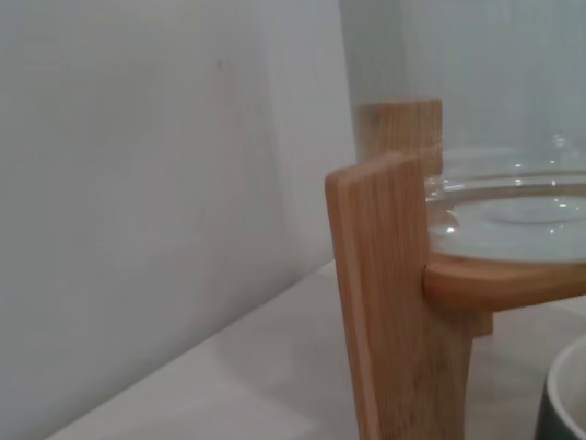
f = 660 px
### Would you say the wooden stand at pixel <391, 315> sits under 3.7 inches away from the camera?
No

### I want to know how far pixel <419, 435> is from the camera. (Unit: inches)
9.8 inches

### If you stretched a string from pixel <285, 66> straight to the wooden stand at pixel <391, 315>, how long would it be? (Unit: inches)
10.1 inches

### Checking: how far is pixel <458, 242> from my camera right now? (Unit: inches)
9.5 inches

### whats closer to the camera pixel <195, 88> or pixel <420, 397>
Pixel <420, 397>

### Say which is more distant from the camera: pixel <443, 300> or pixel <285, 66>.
Pixel <285, 66>

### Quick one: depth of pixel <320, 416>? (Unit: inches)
12.9 inches

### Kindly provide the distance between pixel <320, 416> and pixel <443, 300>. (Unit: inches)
5.0 inches

